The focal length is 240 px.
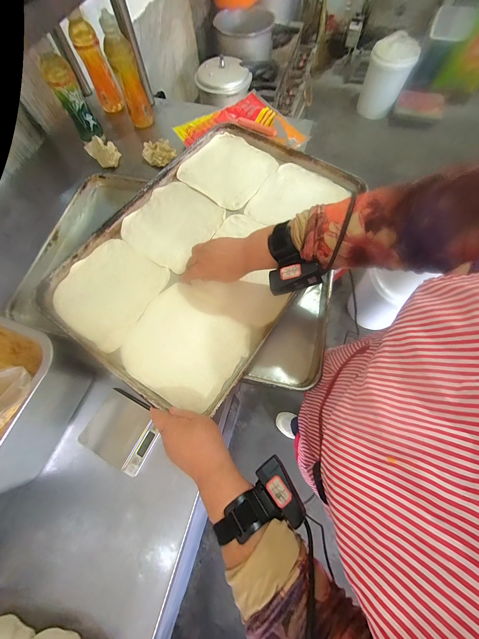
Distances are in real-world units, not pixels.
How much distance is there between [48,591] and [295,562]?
0.404 metres

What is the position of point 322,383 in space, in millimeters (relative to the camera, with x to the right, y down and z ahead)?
(138, 106, 404)

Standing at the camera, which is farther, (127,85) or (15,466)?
(127,85)

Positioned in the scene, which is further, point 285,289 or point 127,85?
point 127,85

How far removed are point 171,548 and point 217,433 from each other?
0.760 feet

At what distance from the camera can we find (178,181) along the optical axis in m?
0.561

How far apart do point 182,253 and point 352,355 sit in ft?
1.191

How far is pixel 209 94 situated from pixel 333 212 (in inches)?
54.74

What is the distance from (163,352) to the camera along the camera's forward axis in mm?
417

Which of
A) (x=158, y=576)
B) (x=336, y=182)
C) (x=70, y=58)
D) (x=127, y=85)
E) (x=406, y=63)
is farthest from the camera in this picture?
(x=406, y=63)

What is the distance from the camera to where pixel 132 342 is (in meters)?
0.423

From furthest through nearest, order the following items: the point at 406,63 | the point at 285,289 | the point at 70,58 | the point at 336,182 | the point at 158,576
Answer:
the point at 406,63
the point at 70,58
the point at 336,182
the point at 158,576
the point at 285,289

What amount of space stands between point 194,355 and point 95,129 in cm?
76.6

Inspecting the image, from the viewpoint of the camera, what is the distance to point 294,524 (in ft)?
0.886

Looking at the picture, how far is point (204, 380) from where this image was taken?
1.322 feet

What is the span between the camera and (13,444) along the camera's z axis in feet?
1.240

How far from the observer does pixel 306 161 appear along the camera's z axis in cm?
56.3

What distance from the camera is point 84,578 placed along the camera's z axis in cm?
36.7

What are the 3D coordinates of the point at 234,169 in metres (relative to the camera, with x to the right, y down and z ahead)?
(-0.011, -0.352, 0.573)

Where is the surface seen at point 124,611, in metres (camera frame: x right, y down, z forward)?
(-0.169, 0.429, 0.360)

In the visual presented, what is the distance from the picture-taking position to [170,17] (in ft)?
3.841

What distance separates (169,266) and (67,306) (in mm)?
200

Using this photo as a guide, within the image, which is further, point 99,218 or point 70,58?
point 70,58
